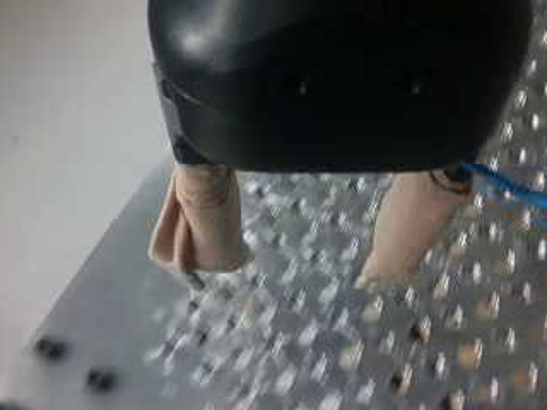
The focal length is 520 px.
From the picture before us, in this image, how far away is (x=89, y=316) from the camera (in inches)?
9.16

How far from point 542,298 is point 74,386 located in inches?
7.59

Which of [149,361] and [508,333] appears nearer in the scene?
[508,333]

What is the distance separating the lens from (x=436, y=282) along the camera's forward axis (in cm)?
21.1

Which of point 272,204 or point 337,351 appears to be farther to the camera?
point 272,204

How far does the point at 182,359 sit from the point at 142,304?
33 millimetres

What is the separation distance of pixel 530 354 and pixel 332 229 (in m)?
0.09

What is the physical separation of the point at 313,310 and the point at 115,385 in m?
0.09

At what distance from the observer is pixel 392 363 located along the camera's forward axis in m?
0.20

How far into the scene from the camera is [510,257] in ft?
0.69

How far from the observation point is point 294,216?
0.24m

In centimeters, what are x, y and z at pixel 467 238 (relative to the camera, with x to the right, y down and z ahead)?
(8.2, 1.4, 21.8)

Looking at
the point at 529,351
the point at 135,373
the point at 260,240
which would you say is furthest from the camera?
the point at 260,240

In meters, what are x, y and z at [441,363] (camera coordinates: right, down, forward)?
(0.064, 0.060, 0.195)

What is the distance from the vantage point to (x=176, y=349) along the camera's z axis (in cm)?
21.8

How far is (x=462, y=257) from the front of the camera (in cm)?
21.4

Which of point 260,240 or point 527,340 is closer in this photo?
point 527,340

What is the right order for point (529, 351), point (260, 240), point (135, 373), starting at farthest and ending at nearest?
point (260, 240) > point (135, 373) > point (529, 351)

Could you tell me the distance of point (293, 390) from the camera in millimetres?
200

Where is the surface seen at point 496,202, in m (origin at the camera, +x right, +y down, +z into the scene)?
(0.096, -0.001, 0.224)

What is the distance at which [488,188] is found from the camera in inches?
8.97

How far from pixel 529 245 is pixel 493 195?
27mm
